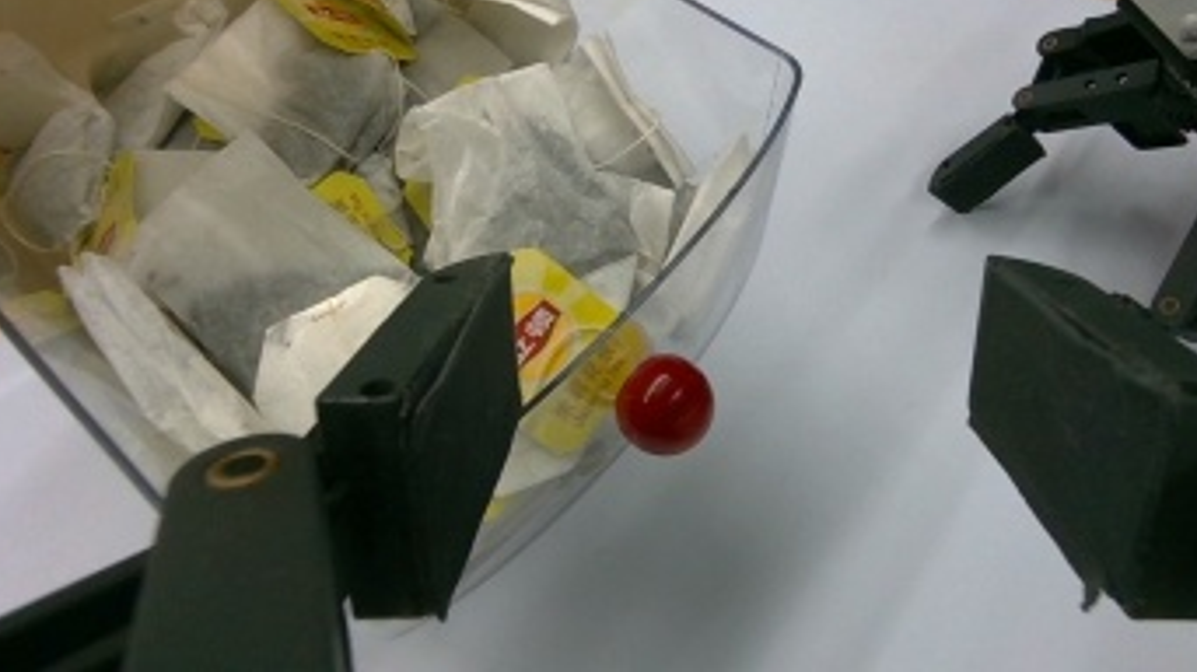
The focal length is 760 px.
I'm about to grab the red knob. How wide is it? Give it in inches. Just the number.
0.6
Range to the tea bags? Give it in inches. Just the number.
6.2
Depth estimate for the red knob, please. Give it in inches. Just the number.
5.0
